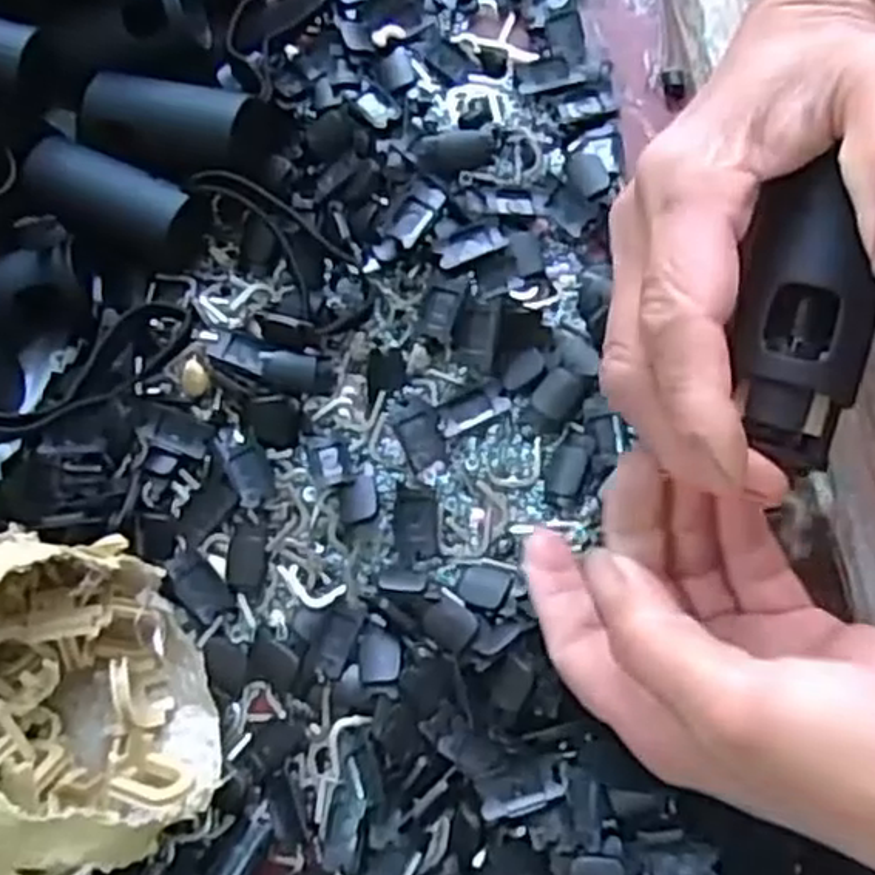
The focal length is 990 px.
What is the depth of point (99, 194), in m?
0.346
